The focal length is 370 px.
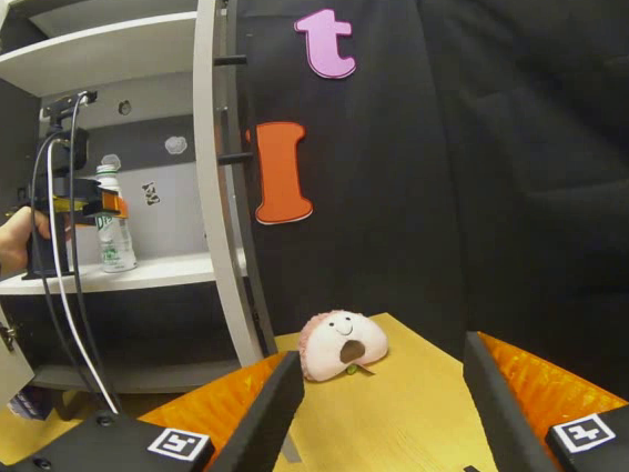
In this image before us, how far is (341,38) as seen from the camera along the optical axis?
97.8cm

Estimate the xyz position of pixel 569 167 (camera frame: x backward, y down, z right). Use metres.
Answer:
(-0.708, -0.183, 0.638)

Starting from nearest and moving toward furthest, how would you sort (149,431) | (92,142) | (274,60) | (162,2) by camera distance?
(149,431) → (162,2) → (92,142) → (274,60)

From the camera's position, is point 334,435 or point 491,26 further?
point 491,26

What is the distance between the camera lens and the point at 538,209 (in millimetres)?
820

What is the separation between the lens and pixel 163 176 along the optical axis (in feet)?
2.609

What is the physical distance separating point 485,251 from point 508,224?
139 mm

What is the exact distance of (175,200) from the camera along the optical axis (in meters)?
0.811

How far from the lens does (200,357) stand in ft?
2.310

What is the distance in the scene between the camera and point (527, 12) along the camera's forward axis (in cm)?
66.1

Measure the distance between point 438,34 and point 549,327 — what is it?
1154mm

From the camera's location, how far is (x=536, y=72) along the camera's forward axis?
72.0 centimetres

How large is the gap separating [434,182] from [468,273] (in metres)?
0.372

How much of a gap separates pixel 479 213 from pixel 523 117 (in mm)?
375

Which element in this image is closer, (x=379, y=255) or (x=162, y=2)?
(x=162, y=2)

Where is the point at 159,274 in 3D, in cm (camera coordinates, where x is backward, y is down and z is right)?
(-54.3, 7.7, -25.6)

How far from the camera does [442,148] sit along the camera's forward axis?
1080 millimetres

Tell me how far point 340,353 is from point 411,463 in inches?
15.16

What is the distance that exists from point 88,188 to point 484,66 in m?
1.086

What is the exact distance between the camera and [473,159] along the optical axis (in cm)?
100.7

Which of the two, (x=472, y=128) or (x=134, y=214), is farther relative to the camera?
(x=472, y=128)

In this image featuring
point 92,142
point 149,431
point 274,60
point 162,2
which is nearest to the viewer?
point 149,431

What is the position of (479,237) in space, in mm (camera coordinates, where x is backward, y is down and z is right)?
(-1048, 14, 526)
